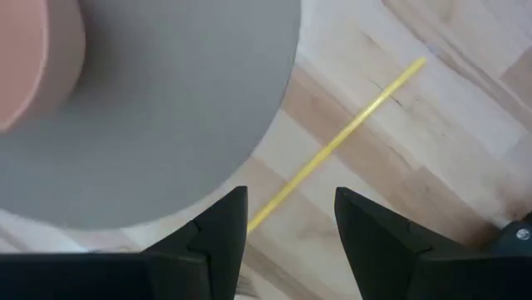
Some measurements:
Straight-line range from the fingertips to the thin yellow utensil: 6.5 inches.
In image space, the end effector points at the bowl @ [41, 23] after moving up.
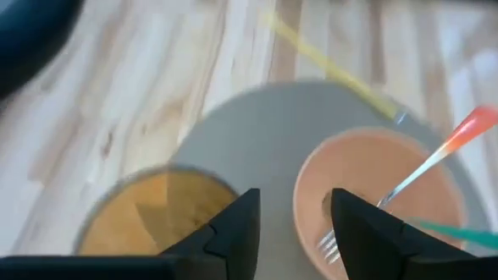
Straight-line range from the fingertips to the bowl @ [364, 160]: 7.6 inches.
